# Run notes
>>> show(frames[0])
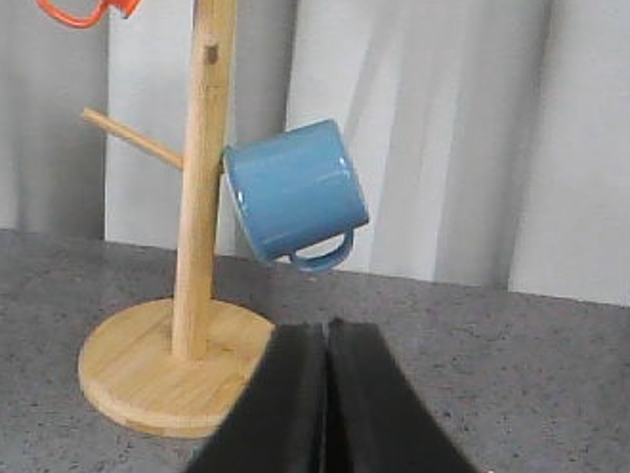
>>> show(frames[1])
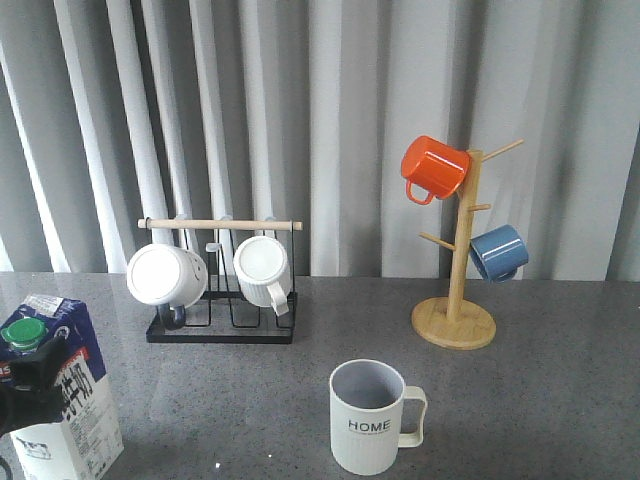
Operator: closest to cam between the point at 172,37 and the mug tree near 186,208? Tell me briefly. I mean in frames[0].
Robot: The mug tree near 186,208 is the nearer one.
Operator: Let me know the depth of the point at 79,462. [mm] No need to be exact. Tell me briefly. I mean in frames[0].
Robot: Its depth is about 517 mm.
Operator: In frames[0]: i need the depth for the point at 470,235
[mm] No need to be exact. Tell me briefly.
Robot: The camera is 729 mm from the point at 470,235.
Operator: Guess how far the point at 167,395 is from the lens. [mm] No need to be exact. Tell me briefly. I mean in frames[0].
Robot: Depth: 558 mm.
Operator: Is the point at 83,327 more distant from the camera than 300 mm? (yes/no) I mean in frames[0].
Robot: Yes
